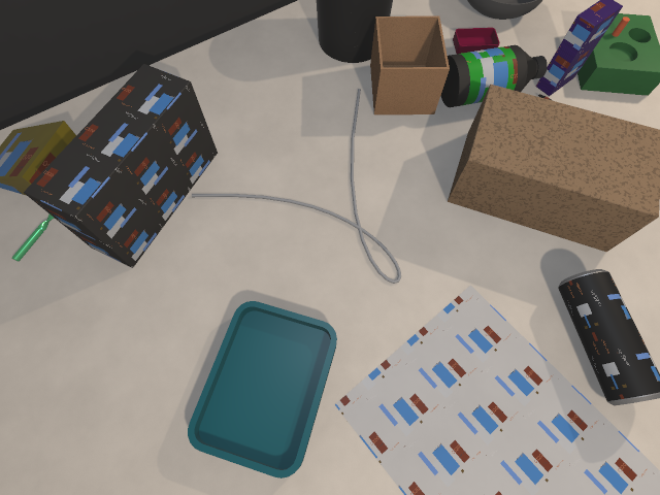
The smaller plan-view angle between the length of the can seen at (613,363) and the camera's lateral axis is 80°.
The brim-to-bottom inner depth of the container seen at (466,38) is 1.5 centimetres.
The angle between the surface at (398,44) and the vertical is 0°.
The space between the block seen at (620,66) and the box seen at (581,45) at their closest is 0.7 centimetres.
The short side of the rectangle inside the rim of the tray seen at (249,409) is 10.3 centimetres.
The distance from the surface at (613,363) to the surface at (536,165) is 21.7 centimetres.
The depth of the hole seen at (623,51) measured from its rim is 0.9 centimetres.
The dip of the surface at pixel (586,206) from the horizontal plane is 90°.
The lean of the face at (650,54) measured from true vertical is 90°.
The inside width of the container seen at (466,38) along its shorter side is 3.7 centimetres.
